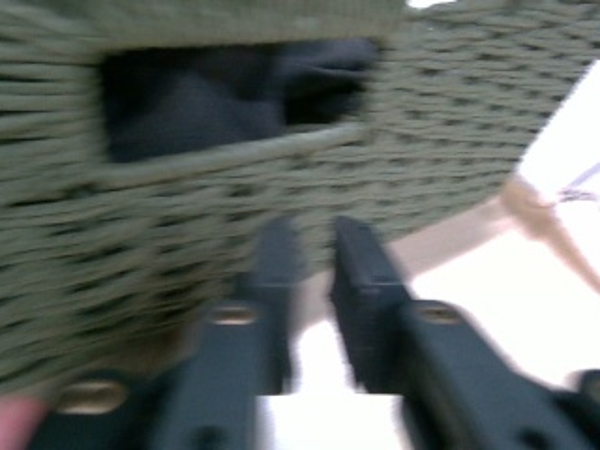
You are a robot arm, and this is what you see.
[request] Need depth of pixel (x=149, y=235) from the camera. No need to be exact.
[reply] 12 centimeters
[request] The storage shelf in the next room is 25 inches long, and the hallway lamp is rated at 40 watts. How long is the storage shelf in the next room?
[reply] The storage shelf in the next room is 25 inches long.
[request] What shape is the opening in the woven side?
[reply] Roughly rectangular
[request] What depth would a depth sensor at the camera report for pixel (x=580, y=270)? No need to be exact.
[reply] 24 centimeters
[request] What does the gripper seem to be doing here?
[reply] Reaching toward a woven basket
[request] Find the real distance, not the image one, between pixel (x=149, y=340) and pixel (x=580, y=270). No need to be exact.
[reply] 24 centimeters
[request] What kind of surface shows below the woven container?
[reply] It looks like a bright, white surface.
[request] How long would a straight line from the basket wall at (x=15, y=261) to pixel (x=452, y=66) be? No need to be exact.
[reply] 16 centimeters
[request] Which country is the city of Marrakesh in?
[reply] Morocco
